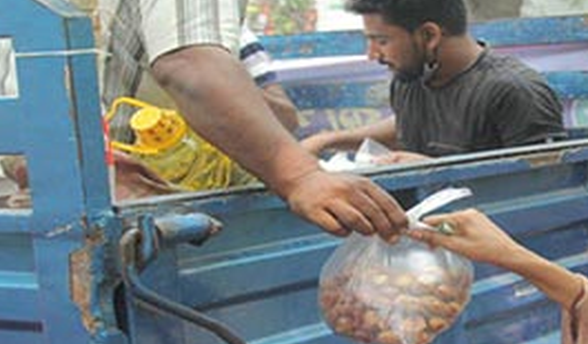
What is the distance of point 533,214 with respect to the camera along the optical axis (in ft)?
9.11

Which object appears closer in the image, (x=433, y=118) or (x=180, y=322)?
(x=180, y=322)

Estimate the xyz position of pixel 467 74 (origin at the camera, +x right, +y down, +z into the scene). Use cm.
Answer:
(51, -29, 378)

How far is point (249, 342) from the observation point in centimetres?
212

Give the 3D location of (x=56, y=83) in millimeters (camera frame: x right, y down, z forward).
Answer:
(-328, -123, 1854)

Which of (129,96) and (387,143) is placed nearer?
(129,96)

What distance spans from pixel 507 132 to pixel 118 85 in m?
1.39

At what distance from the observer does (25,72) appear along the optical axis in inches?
74.3

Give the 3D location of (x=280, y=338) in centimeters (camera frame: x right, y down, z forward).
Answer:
(-2, 28, 218)

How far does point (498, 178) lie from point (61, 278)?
1109 mm

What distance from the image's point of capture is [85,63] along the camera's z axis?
1.87 meters

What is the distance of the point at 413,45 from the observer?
379cm

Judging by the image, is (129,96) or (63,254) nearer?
(63,254)

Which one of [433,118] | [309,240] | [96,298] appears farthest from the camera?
[433,118]

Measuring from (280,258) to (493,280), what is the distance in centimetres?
68

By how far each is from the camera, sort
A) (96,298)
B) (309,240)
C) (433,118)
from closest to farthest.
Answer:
1. (96,298)
2. (309,240)
3. (433,118)

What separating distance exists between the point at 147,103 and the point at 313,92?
7.28ft

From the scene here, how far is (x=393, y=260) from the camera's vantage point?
212cm

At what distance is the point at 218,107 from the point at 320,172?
215 millimetres

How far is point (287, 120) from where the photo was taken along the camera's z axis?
265cm

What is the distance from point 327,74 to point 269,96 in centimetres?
234

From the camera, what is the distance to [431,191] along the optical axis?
96.6 inches

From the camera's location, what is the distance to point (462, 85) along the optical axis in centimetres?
376
